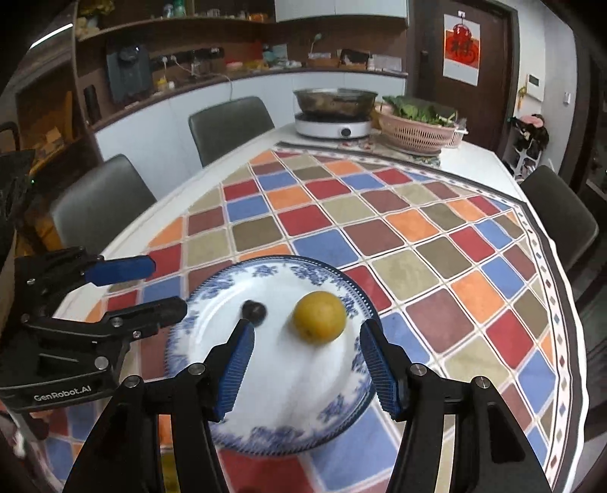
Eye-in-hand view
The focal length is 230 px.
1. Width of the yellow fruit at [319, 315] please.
about 4.6 cm
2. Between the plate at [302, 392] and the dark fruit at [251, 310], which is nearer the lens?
the plate
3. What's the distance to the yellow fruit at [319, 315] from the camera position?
about 19.2 cm
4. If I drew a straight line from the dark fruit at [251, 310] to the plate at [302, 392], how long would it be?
about 9.2 cm
